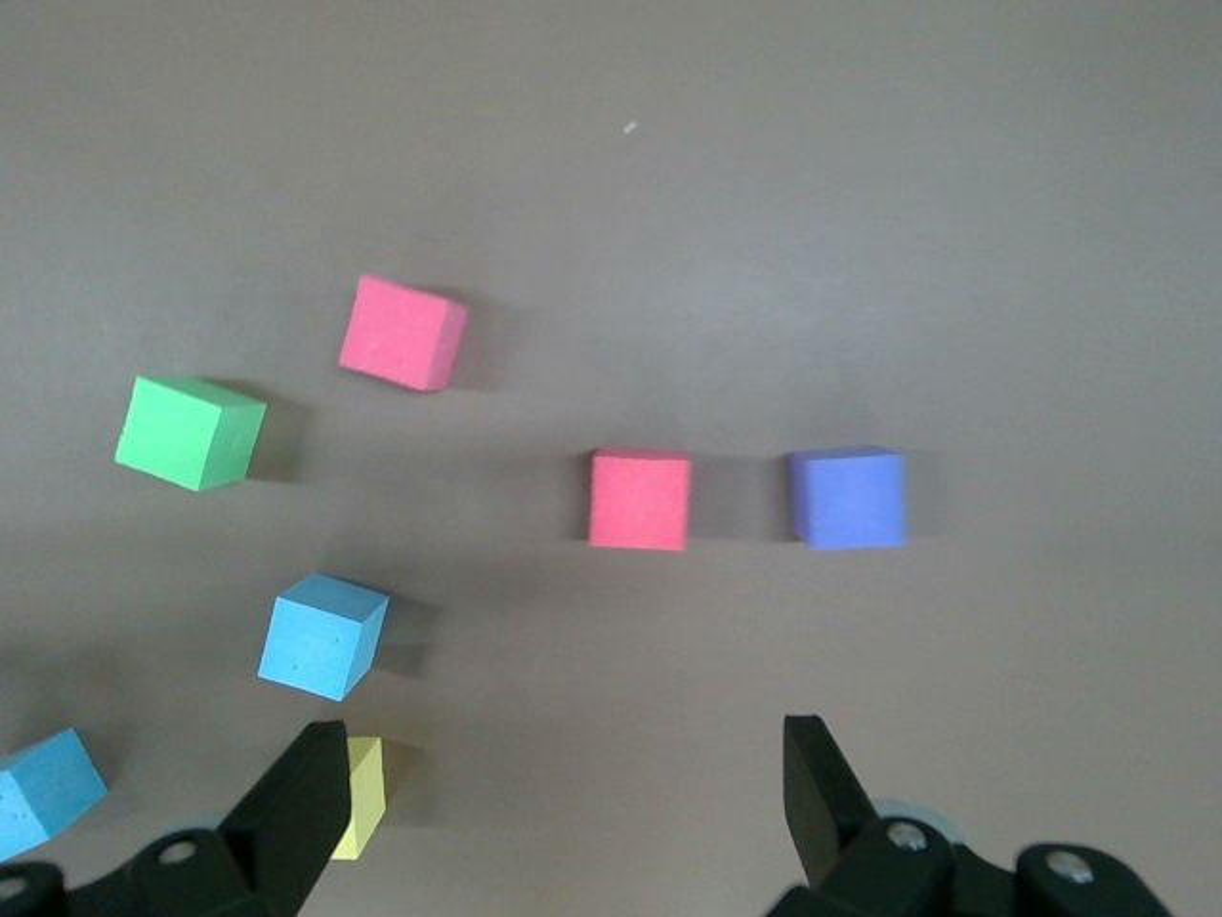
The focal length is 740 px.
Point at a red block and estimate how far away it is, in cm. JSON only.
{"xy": [640, 497], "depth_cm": 48.0}
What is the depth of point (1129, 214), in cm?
50.5
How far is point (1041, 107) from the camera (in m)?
0.499
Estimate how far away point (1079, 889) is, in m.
0.091
